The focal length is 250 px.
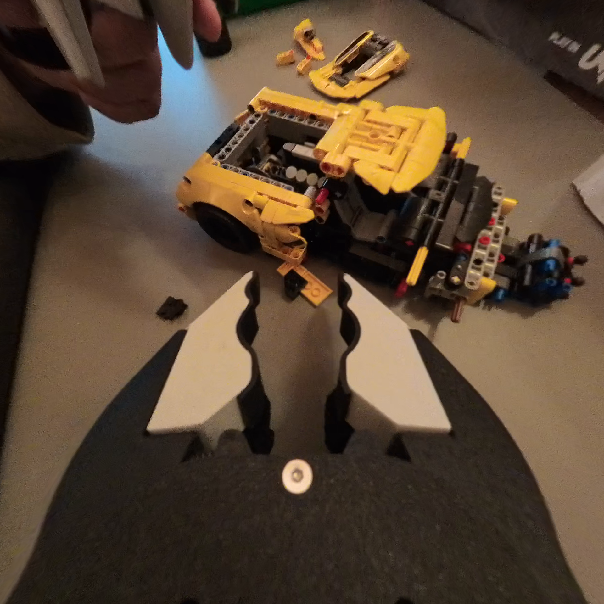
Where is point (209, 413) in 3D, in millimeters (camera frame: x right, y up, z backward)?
(-24, -28, -65)

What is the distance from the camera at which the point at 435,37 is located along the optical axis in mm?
298

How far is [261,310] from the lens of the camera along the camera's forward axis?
17.9 centimetres

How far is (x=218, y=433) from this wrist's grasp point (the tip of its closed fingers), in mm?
102

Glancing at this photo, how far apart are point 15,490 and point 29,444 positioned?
0.023 metres

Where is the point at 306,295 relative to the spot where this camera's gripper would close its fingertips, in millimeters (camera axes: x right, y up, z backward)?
(4, -10, -24)

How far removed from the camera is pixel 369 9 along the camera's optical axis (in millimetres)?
340

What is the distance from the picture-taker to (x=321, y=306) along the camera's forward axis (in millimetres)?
177

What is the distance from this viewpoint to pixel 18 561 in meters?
0.133

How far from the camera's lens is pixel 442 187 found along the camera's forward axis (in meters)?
0.154

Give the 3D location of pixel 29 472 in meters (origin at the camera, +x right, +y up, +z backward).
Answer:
(-0.160, -0.100, -0.149)

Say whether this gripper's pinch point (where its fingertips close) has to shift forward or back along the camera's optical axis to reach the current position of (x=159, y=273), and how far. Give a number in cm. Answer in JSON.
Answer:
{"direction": "forward", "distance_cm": 4.7}

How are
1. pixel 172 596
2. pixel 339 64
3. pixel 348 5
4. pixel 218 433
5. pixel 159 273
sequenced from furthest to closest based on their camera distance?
pixel 348 5, pixel 339 64, pixel 159 273, pixel 218 433, pixel 172 596

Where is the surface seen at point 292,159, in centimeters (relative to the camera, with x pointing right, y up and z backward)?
(-0.6, 9.7, -17.4)

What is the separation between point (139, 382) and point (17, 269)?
22.5cm

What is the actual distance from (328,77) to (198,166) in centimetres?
21.4

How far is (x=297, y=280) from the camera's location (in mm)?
179

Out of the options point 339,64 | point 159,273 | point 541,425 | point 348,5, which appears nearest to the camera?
point 541,425

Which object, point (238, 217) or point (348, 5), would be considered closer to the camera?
point (238, 217)

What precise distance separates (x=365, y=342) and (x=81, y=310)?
21.5cm

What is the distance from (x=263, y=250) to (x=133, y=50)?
0.132 metres

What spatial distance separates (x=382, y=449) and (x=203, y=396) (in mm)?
50

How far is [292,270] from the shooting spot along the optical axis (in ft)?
0.598

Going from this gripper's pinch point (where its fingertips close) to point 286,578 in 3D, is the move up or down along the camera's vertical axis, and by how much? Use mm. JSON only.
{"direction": "down", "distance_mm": 57}

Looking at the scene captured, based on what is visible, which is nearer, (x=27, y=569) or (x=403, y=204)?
(x=27, y=569)

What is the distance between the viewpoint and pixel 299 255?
6.92 inches

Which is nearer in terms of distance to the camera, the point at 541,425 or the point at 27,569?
the point at 27,569
